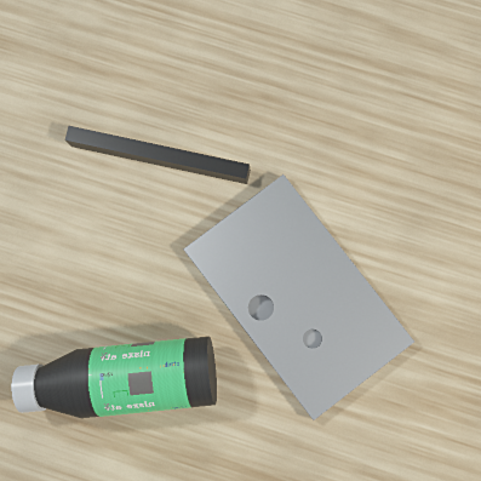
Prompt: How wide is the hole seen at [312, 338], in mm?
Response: 13 mm

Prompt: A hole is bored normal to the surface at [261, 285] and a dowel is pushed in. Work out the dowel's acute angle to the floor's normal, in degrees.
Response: 0°

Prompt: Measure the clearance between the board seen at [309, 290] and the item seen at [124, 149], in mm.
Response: 12 mm

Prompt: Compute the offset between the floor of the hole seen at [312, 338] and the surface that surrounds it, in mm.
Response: 4 mm

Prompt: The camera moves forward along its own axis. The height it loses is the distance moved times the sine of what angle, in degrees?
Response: 79°

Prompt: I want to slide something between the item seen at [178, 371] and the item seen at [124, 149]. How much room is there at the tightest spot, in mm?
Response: 109 mm

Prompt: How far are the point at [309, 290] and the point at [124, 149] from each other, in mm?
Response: 158 mm

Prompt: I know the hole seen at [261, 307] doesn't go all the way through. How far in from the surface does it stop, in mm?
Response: 9 mm

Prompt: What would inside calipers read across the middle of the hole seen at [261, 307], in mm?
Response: 17 mm

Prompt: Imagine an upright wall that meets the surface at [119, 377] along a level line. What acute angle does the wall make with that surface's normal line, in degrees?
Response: 4°

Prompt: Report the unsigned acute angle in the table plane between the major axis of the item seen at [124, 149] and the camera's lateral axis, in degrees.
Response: 13°

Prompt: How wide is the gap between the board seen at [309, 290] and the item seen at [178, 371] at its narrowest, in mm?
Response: 21 mm

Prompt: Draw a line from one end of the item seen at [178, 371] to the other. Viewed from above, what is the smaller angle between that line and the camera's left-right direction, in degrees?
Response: 5°

